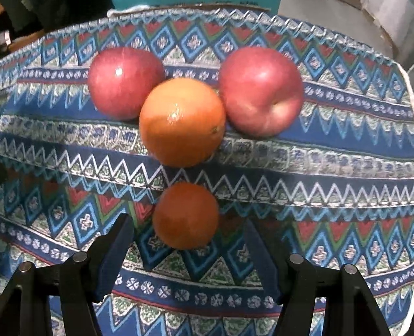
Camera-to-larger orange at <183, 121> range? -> 12.2 centimeters
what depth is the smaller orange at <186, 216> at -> 12.2 centimeters
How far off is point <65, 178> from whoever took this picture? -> 16.5 centimeters
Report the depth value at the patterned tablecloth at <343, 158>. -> 16.9 centimeters
